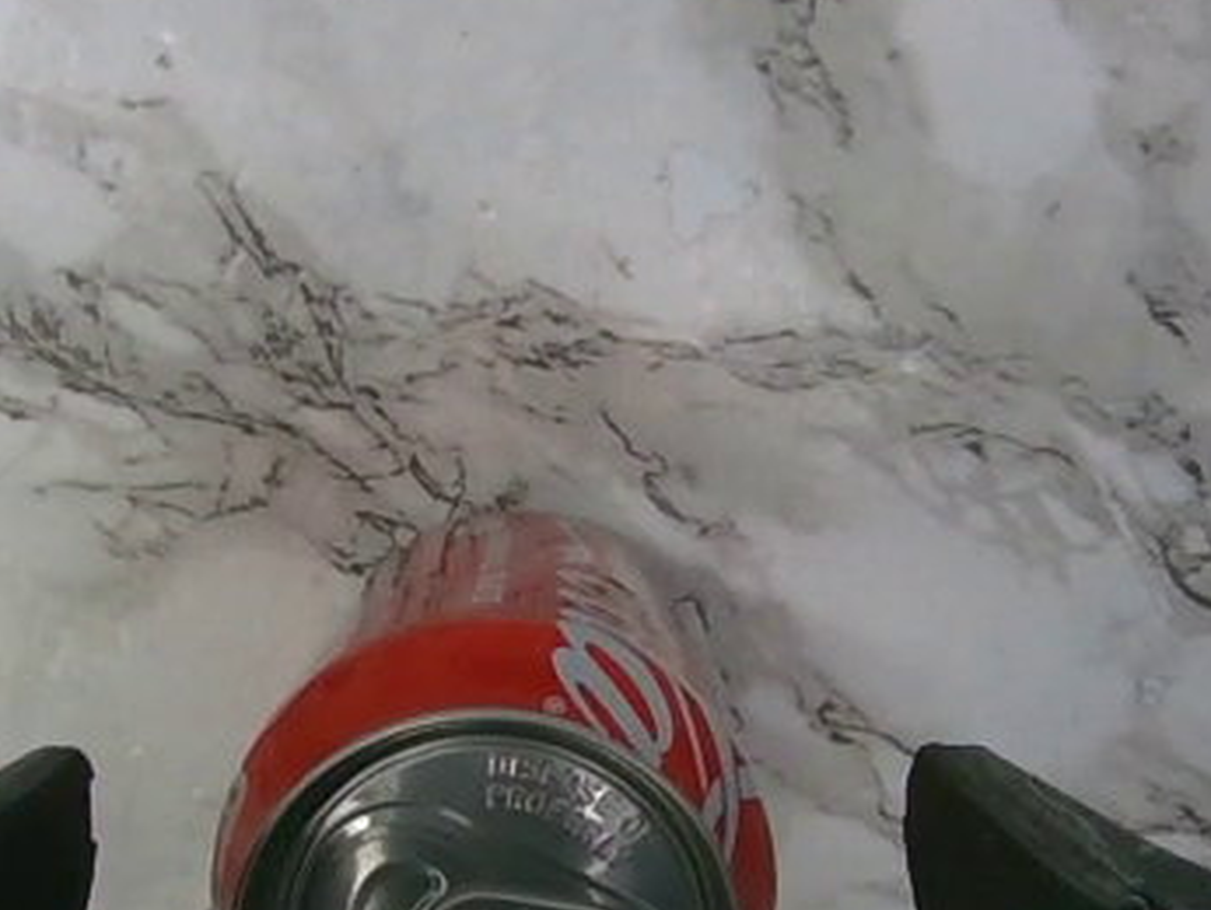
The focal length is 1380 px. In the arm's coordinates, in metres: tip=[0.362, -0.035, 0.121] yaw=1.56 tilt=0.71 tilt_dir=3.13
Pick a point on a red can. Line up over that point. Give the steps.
Red can: pixel (498, 845)
Going straight down, the gripper lands at: (500, 767)
Offset right in the picture ≈ 0.000 m
Offset up in the picture ≈ -0.005 m
Picture right, in the arm's axes = (cos(yaw), sin(yaw)) = (cos(1.56), sin(1.56)) = (0.011, 1.000)
Picture up, in the arm's axes = (-sin(yaw), cos(yaw)) = (-1.000, 0.011)
Move = offset right × picture right + offset up × picture up = 0.000 × (0.011, 1.000) + (-0.005) × (-1.000, 0.011) = (0.005, 0.000) m
Goal = tip + move = (0.362, -0.035) + (0.005, 0.000) = (0.367, -0.035) m
Distance to move = √(0.005² + 0.000²) = 0.005 m
Lined up to begin with (within 0.02 m)? 0.005 < 0.02, so yes
